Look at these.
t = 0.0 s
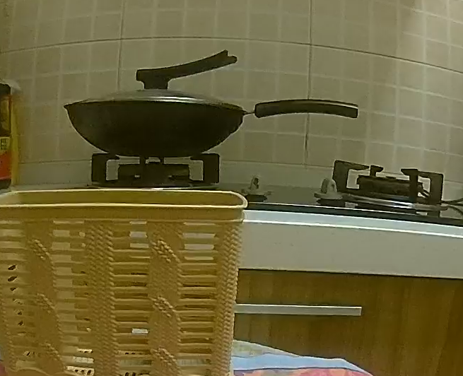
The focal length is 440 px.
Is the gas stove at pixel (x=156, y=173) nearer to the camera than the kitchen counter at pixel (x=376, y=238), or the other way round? kitchen counter
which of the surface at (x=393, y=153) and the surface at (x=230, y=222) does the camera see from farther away surface at (x=393, y=153)
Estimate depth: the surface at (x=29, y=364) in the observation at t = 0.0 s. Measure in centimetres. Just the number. 28.0
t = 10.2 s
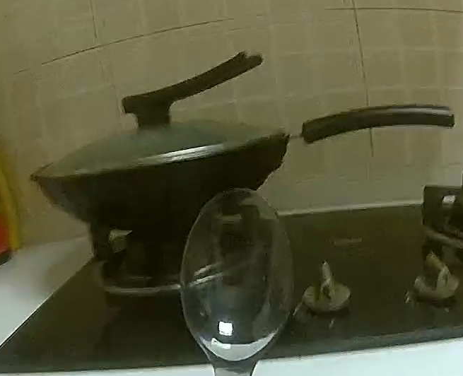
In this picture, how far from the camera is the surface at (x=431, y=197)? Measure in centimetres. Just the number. 50.5
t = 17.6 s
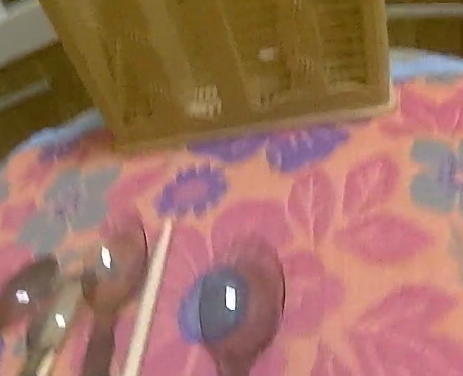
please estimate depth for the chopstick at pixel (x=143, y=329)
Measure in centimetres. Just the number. 16.8
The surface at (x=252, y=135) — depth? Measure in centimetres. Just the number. 26.1
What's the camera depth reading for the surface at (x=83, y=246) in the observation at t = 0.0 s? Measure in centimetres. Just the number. 26.9
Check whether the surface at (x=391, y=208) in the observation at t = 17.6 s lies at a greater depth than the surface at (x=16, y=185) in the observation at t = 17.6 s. no
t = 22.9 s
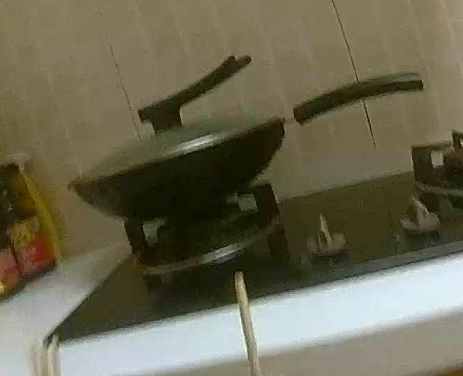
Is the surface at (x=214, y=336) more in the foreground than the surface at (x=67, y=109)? yes
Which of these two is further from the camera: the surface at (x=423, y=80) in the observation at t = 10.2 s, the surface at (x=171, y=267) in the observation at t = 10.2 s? surface at (x=423, y=80) in the observation at t = 10.2 s
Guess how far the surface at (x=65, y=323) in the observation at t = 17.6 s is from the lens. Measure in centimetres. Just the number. 18.5
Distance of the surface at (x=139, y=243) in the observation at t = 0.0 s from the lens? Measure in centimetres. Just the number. 27.1
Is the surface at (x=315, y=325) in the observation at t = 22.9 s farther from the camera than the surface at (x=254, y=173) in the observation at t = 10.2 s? no
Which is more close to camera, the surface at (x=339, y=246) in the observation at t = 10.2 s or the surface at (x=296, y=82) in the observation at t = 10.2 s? surface at (x=339, y=246) in the observation at t = 10.2 s
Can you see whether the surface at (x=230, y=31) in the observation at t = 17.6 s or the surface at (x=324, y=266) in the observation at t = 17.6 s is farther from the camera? surface at (x=230, y=31) in the observation at t = 17.6 s
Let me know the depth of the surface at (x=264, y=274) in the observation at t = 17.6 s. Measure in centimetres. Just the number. 17.9
